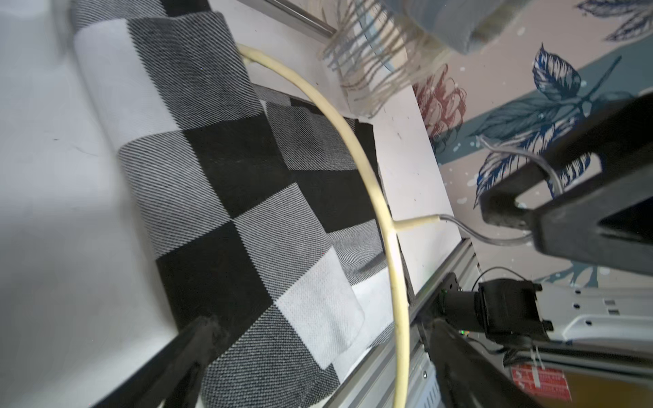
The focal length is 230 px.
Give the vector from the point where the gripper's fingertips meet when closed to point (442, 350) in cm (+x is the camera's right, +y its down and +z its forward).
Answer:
(4.5, 0.2, -1.0)

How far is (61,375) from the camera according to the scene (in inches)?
4.85

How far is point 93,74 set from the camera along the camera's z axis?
0.147m

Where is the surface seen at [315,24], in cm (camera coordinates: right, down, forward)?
(-1.0, -24.6, 34.3)

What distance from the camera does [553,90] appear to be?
1.697 feet

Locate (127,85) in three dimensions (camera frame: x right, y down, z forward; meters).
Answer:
(-0.130, -0.071, 0.153)

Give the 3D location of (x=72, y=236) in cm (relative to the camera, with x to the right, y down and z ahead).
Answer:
(-15.1, 2.1, 13.8)

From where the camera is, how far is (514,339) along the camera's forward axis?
0.327 metres

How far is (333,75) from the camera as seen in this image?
0.385 meters

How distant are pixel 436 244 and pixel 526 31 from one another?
1.679ft

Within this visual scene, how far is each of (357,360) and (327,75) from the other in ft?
1.255

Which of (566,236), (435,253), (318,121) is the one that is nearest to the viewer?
(566,236)

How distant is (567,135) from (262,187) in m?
0.203

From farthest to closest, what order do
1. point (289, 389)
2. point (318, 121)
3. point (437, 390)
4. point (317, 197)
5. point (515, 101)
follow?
point (515, 101) > point (437, 390) > point (318, 121) > point (317, 197) > point (289, 389)

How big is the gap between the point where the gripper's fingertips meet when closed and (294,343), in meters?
0.119

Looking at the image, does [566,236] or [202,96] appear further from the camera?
[202,96]

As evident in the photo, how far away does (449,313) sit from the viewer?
40.6 centimetres

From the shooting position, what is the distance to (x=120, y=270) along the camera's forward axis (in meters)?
0.150

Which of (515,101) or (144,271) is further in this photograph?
(515,101)

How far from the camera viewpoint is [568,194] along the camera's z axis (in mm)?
75

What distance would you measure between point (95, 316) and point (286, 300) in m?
0.122

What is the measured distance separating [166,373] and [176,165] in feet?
0.431

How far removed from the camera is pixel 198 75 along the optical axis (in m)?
0.192

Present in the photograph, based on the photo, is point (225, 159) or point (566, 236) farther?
point (225, 159)

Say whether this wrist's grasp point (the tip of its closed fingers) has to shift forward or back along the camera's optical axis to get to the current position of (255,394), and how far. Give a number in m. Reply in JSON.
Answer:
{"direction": "forward", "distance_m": 0.069}

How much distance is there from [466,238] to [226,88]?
0.721 m

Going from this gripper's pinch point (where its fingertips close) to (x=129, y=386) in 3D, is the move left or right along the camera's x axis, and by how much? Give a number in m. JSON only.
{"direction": "left", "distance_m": 0.054}
